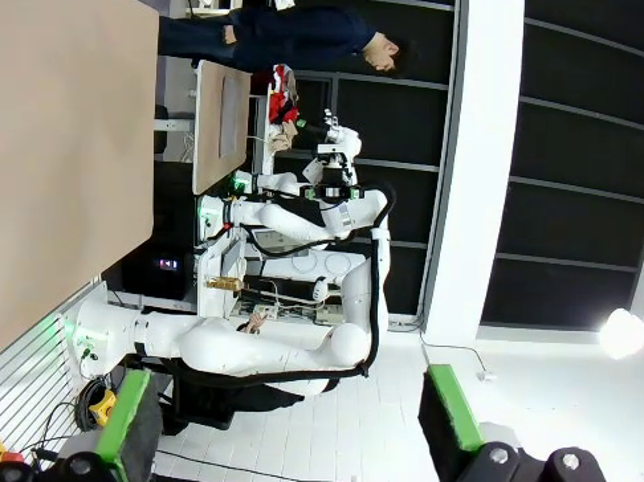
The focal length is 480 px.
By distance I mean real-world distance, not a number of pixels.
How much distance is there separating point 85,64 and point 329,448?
11.020 feet

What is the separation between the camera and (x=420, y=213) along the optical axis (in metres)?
5.358

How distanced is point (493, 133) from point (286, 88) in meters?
2.250

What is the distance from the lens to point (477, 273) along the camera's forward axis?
5281 mm

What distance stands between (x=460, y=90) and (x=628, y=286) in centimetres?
348.7

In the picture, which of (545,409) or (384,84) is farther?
(384,84)

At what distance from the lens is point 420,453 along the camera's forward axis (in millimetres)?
3449

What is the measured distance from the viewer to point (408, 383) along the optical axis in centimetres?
438.0

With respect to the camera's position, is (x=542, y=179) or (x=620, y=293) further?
(x=620, y=293)

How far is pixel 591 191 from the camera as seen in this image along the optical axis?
5117 mm

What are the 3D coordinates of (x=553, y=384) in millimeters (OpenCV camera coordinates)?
(2489, 1513, 4569)

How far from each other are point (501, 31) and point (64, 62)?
4.938 m

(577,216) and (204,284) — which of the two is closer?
(204,284)

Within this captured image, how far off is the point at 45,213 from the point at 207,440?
317.4 cm

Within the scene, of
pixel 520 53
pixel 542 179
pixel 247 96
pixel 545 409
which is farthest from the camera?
pixel 542 179

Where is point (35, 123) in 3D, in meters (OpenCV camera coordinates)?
(-0.441, -0.185, 0.635)

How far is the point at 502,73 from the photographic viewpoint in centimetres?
468.9

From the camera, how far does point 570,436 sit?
3776 mm

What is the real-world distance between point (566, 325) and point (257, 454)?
436.3 centimetres

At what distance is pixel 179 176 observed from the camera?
8.632 ft

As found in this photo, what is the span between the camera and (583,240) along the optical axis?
531.1 cm

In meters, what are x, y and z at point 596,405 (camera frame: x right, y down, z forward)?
(2.857, 1.668, 4.181)

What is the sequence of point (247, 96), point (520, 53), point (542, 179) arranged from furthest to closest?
point (542, 179) → point (520, 53) → point (247, 96)
